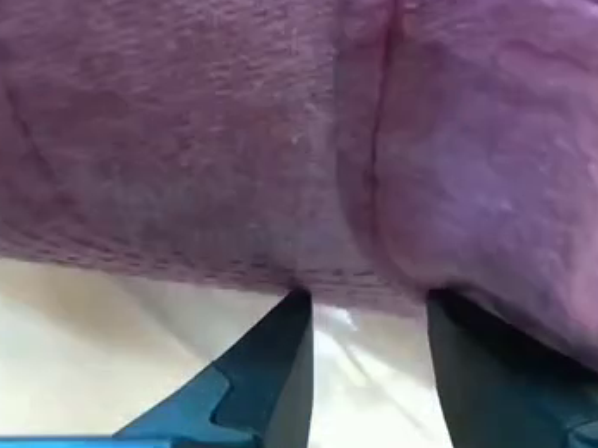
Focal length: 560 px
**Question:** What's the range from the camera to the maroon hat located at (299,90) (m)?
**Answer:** 0.086 metres

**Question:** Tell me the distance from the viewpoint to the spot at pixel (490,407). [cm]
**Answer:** 7.7 centimetres

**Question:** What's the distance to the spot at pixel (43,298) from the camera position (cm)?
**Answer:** 11.9 centimetres

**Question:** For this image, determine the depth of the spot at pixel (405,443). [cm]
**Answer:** 13.7 centimetres

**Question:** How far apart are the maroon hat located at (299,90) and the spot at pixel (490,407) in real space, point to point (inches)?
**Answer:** 2.1 inches

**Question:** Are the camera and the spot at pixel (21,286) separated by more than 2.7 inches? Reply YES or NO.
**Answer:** YES

